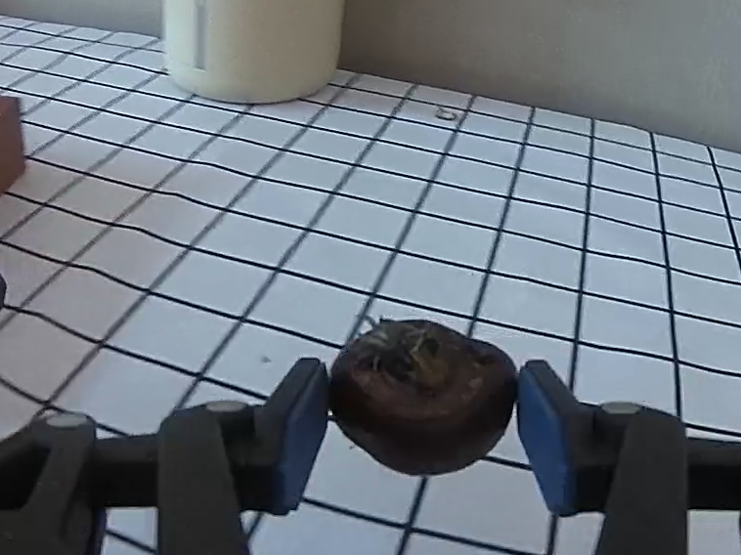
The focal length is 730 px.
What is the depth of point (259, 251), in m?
0.351
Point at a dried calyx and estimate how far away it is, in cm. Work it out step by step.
Location: (420, 397)
Opposite edges: (390, 469), (447, 327)
Apparent size = √((447 - 390)² + (469 - 327)²) = 153 px
Physical size ≈ 2.9 cm
Distance from the camera = focal length × physical size / apparent size = 730 × 2.9 / 153 = 13.8 cm
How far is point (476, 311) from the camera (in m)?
0.332
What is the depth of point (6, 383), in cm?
24.6
